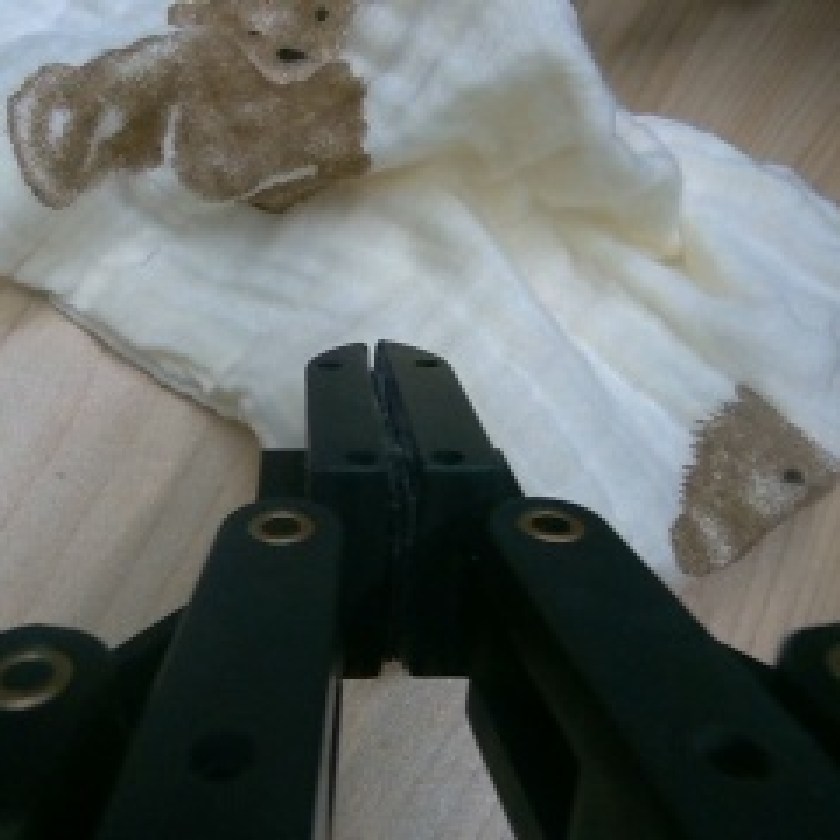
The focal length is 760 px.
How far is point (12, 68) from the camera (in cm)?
11.8
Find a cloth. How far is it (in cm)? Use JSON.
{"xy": [278, 180], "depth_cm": 12.6}
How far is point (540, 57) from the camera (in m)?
0.117
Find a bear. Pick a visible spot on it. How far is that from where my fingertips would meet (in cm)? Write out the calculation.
Where the fingertips would meet: at (387, 463), depth ≈ 11.2 cm
Bear: at (229, 96), depth ≈ 12.2 cm
Forward = object depth - fingertip depth = 12.2 - 11.2 = 1.0 cm
Right of the fingertips ≈ -2.5 cm
Down from the fingertips ≈ -5.9 cm
Distance = √(forward² + right² + down²) = √(1.0² + (-2.5)² + (-5.9)²) = 6.5 cm
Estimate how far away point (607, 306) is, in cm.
14.4
